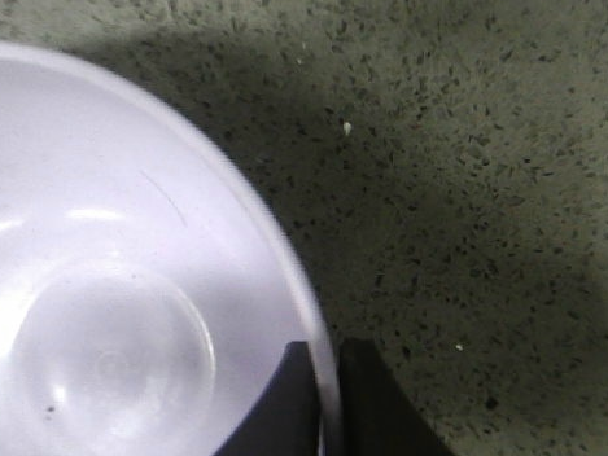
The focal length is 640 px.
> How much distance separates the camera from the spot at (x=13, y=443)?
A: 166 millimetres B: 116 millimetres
A: 166 millimetres
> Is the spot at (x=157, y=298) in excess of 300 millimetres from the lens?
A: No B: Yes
A: No
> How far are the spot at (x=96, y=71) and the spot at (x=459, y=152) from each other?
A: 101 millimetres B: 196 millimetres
A: 101 millimetres
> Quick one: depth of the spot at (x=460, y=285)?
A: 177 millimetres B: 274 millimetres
A: 177 millimetres
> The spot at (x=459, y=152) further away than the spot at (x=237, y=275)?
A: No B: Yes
B: Yes
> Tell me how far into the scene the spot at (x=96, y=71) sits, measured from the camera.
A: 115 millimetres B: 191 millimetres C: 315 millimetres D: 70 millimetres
A: 115 millimetres
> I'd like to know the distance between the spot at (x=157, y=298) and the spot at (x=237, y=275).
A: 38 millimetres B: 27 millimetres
B: 27 millimetres
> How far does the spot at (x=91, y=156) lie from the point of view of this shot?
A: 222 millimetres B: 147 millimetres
B: 147 millimetres
